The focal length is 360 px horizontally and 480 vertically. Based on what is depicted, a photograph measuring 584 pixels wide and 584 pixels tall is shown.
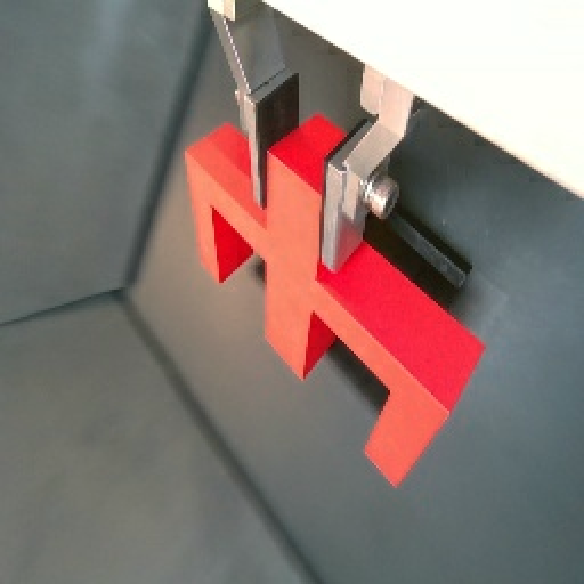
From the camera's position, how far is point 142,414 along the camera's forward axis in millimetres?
356

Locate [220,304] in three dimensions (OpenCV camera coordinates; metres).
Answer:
(-0.062, 0.009, 0.336)

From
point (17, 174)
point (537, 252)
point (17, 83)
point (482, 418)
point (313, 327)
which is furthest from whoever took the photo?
point (17, 174)

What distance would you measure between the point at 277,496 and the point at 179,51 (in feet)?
1.020

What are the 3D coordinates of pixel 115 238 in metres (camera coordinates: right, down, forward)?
(-0.177, -0.042, 0.368)

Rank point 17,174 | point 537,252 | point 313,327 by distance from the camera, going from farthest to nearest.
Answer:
point 17,174 → point 537,252 → point 313,327

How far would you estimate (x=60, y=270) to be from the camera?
375 mm

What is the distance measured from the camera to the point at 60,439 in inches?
13.65

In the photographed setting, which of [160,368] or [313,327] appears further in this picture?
[160,368]

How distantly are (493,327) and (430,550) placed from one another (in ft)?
0.430

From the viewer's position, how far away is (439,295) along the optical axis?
0.761 ft

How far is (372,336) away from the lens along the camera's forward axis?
5.65 inches

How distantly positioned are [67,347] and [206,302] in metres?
0.169

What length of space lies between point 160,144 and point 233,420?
0.691 ft

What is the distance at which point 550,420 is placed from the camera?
0.695 ft

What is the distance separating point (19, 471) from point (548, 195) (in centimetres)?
45.9

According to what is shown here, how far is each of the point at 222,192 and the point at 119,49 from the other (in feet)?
0.671

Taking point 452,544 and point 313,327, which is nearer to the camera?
point 313,327

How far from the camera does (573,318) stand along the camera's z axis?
202 mm

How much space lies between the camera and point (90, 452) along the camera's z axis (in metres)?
0.342

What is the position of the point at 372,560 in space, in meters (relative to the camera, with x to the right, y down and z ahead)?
(0.069, 0.159, 0.278)

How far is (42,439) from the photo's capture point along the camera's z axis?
0.347m
